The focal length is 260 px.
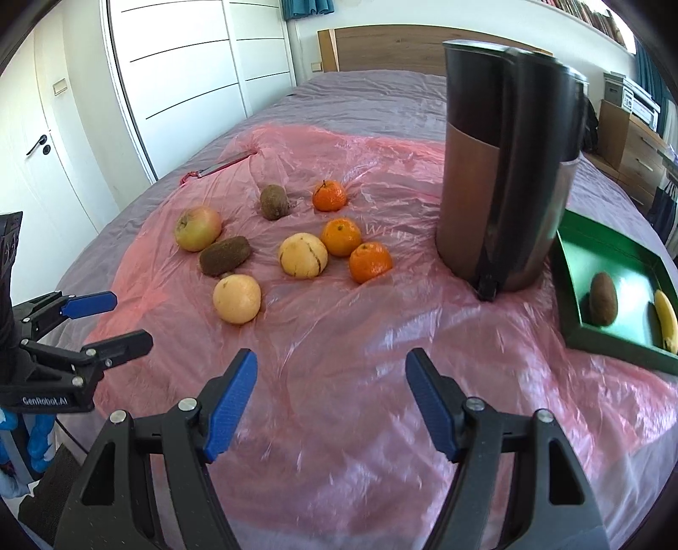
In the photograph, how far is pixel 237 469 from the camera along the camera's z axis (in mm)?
140

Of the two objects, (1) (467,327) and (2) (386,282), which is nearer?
(1) (467,327)

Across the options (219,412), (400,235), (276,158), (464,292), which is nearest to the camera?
(219,412)

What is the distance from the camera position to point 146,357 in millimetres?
208

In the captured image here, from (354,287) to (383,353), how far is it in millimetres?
79

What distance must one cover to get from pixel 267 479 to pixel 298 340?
119mm

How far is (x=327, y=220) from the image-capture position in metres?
0.326

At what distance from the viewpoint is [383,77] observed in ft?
3.479

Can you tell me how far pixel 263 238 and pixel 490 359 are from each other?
0.949ft

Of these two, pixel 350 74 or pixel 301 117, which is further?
pixel 350 74

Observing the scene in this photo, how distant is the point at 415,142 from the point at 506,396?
474mm

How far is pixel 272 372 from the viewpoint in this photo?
0.201 m

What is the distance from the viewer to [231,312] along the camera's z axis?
0.795ft

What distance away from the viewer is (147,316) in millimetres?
250

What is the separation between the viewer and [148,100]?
26.10 inches

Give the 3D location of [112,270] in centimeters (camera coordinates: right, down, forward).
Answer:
(-38.8, -2.1, 34.4)

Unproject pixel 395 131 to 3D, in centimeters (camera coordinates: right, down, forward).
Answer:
(16.0, -37.0, 54.5)
